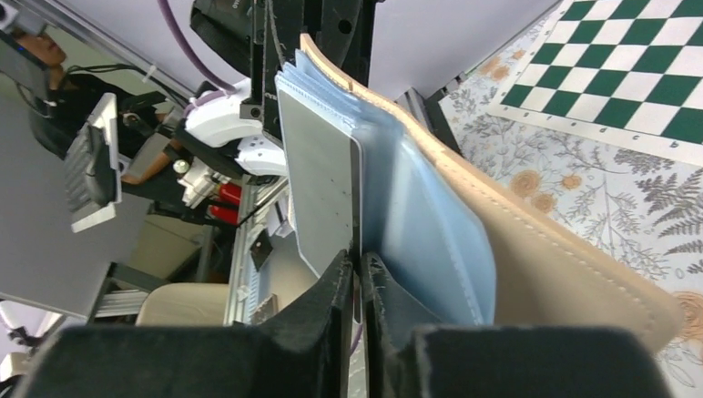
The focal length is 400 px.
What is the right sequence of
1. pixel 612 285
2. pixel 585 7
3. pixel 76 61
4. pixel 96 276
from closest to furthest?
pixel 612 285
pixel 585 7
pixel 76 61
pixel 96 276

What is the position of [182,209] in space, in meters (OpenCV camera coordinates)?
(-0.680, 0.044, 1.596)

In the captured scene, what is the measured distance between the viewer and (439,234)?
9.7 centimetres

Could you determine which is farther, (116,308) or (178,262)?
(178,262)

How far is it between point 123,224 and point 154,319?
1190 mm

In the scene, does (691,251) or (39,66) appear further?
(39,66)

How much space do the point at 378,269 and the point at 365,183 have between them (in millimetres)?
26

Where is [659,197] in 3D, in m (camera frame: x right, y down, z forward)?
(0.295, -0.002, 0.367)

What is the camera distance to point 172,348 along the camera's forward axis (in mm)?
32

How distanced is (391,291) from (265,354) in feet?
0.221

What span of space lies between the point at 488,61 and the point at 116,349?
71.4cm

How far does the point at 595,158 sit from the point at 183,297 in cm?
136.9

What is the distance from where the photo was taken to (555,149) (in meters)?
0.475

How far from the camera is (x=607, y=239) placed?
383mm

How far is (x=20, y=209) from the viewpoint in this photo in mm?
1974

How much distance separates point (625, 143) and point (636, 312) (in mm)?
436

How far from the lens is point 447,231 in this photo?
9.3 centimetres

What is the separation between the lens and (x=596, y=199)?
409 mm

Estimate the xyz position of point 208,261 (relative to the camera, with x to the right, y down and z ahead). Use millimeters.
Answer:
(-979, 430, 2700)

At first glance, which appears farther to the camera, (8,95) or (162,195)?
(8,95)

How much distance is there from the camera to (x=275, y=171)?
581 mm

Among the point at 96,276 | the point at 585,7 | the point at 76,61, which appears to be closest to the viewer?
the point at 585,7

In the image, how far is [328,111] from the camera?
12.0cm
